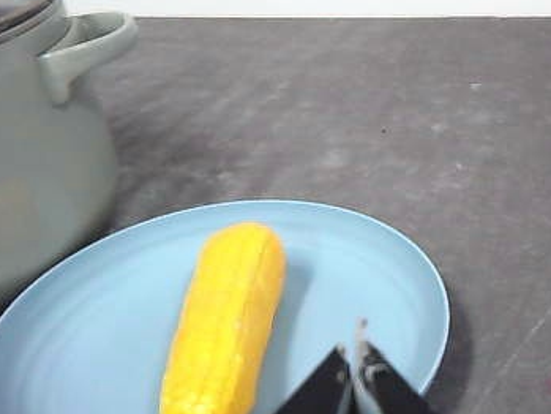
Of the two, the plate located at (60, 370) and the corn located at (223, 338), the farther is the plate.
The extra depth of the spot at (163, 33) over the spot at (231, 315) is 508mm.
From where the picture was taken, the spot at (452, 141) is about 487mm away.
For the spot at (245, 376) versus the spot at (236, 82), the deeper object is the spot at (236, 82).
